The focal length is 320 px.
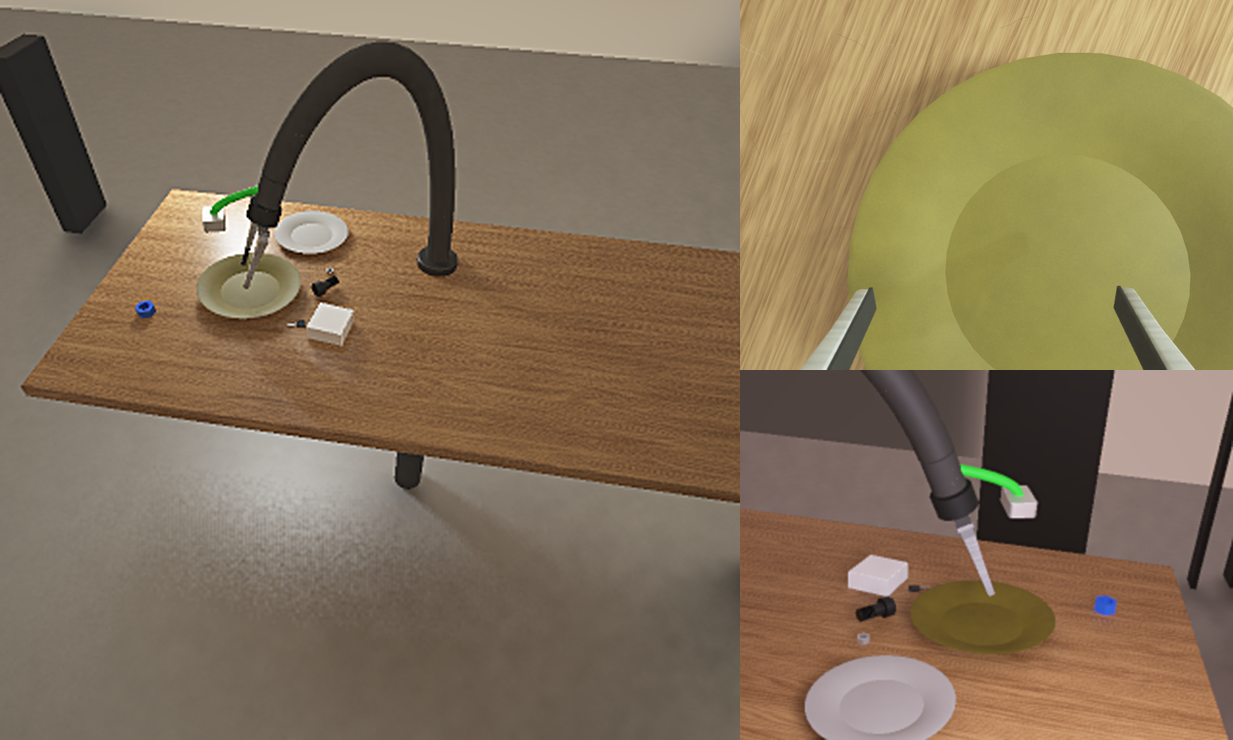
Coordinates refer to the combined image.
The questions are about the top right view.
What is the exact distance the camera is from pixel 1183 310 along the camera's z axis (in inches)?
6.24

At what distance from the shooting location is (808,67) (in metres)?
0.190

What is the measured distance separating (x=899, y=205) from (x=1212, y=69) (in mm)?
172

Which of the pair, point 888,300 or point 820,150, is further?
point 820,150

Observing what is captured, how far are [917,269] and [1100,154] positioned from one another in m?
0.111

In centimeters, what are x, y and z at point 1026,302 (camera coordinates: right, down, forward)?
(2.1, 6.1, 16.8)

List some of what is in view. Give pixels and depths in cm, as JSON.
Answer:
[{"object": "plate", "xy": [1051, 221], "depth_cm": 16.7}]

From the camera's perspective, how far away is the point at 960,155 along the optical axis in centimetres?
16.7

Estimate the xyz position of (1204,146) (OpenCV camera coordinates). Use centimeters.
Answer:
(10.0, -1.8, 14.9)

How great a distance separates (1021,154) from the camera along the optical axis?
168 millimetres

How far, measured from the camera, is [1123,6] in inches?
6.66

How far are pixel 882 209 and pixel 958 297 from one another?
6.1 centimetres

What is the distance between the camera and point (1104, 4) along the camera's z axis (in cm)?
17.0

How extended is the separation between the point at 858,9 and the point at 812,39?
3.2cm

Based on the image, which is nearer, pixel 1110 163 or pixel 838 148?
pixel 1110 163

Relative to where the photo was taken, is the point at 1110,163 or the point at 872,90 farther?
the point at 872,90

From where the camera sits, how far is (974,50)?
17.8cm

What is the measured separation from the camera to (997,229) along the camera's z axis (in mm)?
170
